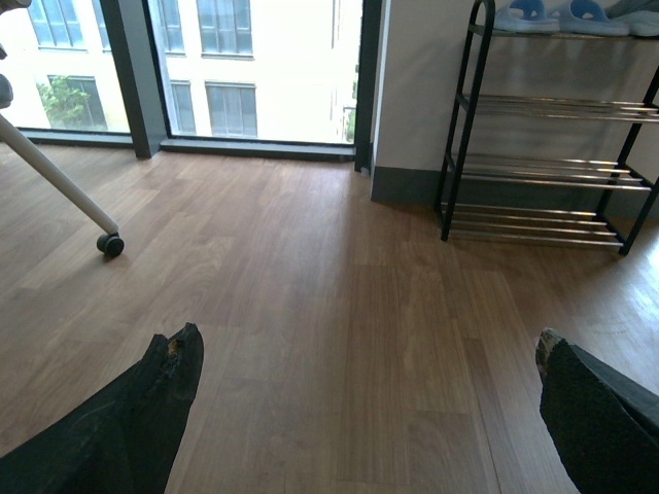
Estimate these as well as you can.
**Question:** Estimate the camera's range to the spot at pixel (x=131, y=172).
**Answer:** roughly 150.6 centimetres

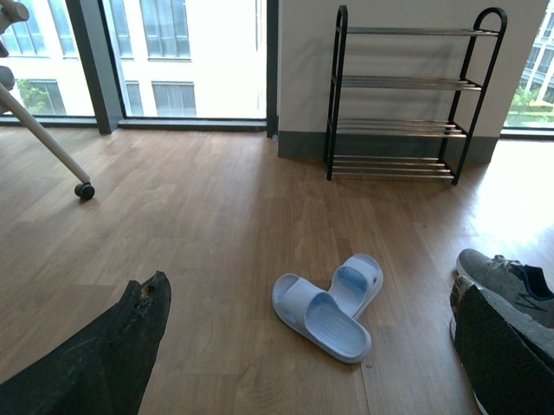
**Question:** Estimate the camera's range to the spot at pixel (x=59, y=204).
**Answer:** roughly 114.2 centimetres

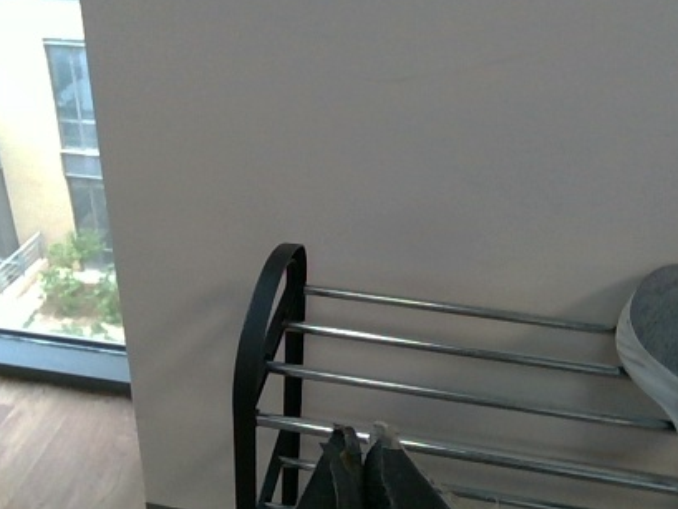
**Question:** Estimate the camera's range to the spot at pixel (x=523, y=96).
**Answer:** roughly 50.4 centimetres

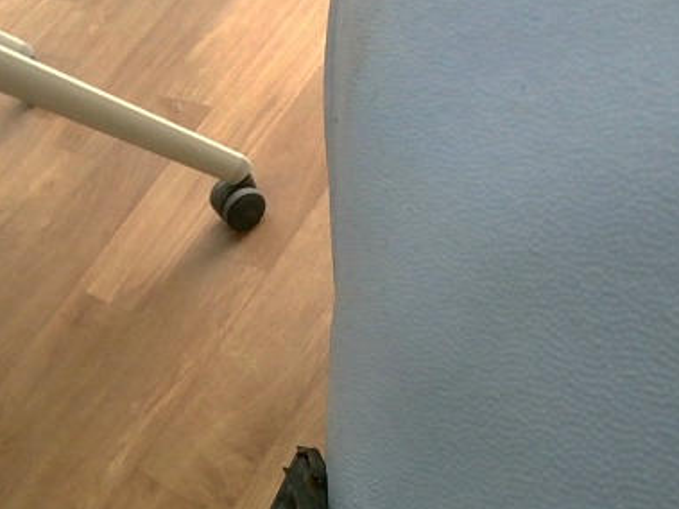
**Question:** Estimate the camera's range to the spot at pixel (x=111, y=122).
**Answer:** roughly 65.5 centimetres

